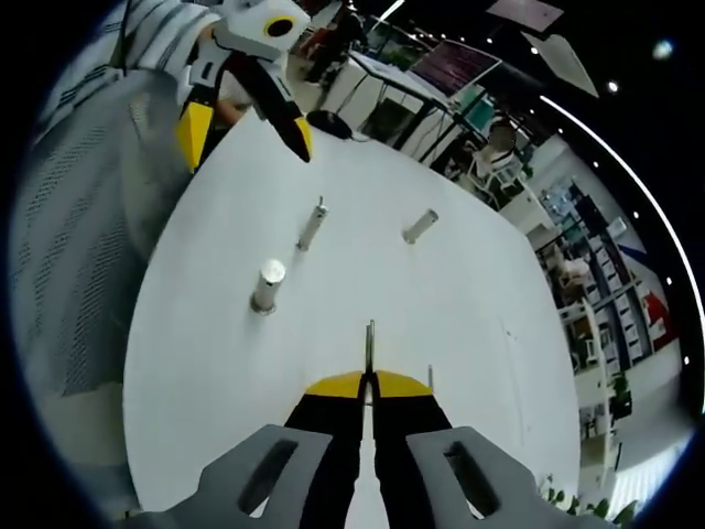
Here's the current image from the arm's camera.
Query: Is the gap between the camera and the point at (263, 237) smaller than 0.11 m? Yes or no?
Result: no
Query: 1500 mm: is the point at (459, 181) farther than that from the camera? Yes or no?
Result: yes
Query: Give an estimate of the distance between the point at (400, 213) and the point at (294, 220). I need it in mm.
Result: about 205 mm
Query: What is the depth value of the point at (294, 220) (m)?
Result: about 0.281 m
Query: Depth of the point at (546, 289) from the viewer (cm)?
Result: about 75.1 cm
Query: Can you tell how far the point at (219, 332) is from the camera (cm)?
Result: about 17.5 cm
